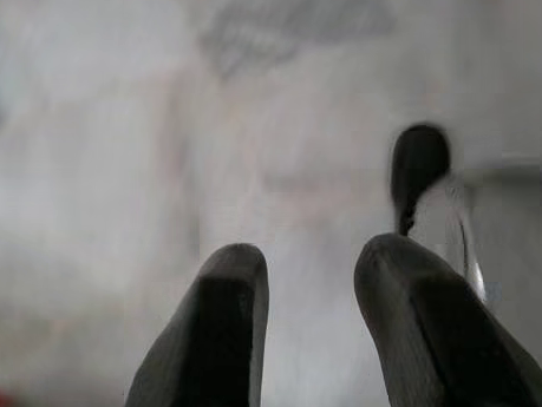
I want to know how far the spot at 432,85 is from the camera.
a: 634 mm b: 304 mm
a
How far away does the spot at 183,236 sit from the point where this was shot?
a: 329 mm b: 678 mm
b
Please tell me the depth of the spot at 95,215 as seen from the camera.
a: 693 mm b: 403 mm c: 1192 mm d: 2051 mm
a
